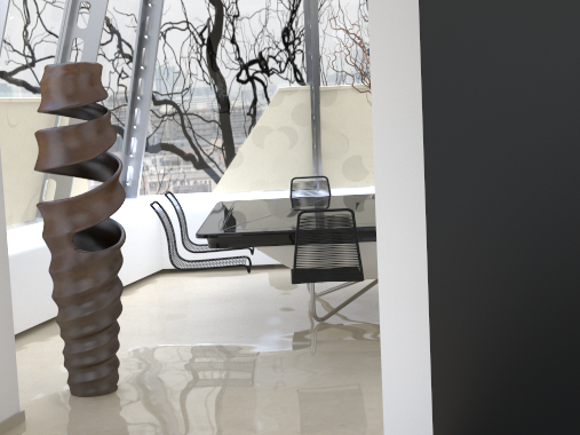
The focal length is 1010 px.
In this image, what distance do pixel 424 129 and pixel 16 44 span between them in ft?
20.5

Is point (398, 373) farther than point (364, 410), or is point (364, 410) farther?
point (364, 410)

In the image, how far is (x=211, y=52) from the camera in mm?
9779

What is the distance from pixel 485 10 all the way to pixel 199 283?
771 centimetres

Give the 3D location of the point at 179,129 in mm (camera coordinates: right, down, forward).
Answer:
(-1108, -873, 10066)

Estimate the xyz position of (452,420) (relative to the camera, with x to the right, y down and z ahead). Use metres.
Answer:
(0.27, 0.34, 1.72)

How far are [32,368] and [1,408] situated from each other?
133cm

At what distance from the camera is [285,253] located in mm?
6816

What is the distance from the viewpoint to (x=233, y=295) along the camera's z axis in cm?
849

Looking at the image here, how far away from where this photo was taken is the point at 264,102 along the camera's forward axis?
998 centimetres

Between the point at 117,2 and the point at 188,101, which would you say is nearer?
the point at 117,2

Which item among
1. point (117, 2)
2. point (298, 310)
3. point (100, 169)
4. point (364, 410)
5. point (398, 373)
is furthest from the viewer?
point (117, 2)

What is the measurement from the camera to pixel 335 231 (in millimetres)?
6177

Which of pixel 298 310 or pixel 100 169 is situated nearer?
pixel 100 169

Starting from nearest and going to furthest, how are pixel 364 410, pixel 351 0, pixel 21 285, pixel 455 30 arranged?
1. pixel 455 30
2. pixel 364 410
3. pixel 21 285
4. pixel 351 0

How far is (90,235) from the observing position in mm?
5758

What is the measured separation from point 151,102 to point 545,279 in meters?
8.56

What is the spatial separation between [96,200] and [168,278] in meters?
4.25

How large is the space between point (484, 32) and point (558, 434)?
659 millimetres

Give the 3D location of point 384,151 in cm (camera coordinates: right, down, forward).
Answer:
(29, -20, 312)

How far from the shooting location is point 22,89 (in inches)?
302

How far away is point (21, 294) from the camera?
23.2ft

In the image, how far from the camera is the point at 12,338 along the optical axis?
16.5 ft
